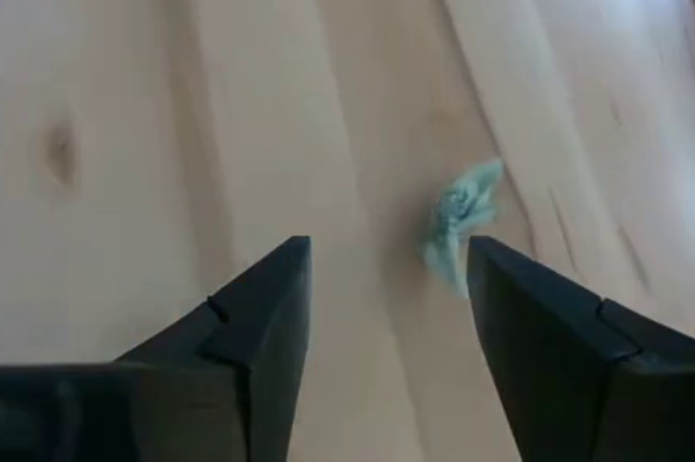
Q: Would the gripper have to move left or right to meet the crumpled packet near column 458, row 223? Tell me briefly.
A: Confirmed: right.
